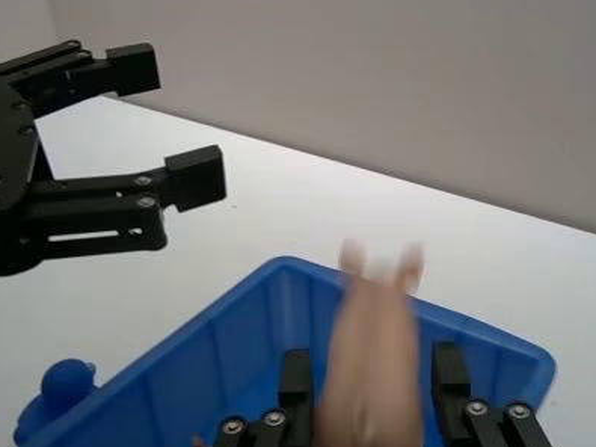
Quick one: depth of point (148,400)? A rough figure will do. 0.30 m.
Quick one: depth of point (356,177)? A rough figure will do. 0.61 m.
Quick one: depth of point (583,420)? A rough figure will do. 0.34 m.
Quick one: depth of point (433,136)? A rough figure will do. 0.57 m.
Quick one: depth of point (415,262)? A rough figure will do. 0.48 m.
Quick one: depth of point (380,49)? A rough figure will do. 0.56 m.
